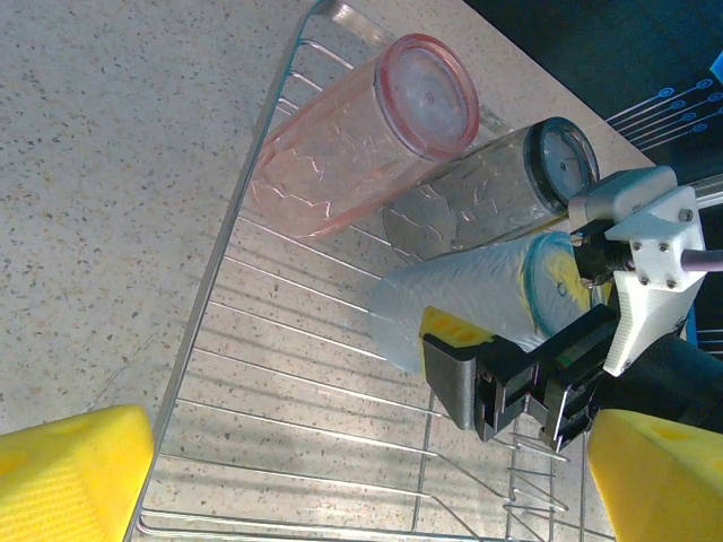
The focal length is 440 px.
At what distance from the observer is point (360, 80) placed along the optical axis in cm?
20.5

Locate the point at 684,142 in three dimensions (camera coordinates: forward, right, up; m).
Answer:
(0.706, 0.524, 0.207)

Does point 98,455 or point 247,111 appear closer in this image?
point 98,455

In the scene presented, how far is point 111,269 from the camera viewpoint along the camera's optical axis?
0.863ft

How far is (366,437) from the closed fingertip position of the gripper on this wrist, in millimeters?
266

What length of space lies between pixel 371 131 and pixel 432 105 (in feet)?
0.103

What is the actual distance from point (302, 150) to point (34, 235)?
0.518 ft

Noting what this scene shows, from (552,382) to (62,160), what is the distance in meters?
0.293

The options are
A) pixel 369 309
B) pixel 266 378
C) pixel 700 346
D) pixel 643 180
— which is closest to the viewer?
pixel 643 180

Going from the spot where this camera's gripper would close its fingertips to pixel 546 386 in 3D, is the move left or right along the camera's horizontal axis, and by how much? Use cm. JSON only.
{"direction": "right", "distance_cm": 8.1}

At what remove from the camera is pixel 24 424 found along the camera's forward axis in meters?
0.227

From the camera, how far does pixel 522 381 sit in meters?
0.195

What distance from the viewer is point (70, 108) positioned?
0.872ft

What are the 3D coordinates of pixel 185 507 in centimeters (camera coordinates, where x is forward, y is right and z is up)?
(26.3, -10.6, -14.3)

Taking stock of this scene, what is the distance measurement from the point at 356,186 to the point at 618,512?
186 mm

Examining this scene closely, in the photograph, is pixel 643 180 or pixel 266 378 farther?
pixel 266 378

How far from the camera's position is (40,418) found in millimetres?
231

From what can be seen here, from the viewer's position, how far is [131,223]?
27.4 centimetres

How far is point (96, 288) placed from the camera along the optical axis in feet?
0.844

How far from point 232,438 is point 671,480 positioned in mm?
265

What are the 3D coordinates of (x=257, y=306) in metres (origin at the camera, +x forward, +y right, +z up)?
(0.311, -0.074, -0.026)

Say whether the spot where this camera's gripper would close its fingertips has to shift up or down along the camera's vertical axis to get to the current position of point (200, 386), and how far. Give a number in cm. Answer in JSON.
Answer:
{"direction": "down", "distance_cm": 4.0}

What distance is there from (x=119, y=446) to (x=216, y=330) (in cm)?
21.4

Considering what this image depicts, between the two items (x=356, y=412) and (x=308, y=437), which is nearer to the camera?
(x=308, y=437)

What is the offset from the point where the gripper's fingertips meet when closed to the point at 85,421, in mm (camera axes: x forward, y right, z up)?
(-11, -53, 6)

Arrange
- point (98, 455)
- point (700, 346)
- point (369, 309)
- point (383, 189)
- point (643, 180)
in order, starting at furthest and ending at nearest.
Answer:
point (700, 346) → point (369, 309) → point (383, 189) → point (643, 180) → point (98, 455)

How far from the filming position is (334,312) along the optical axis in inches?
13.62
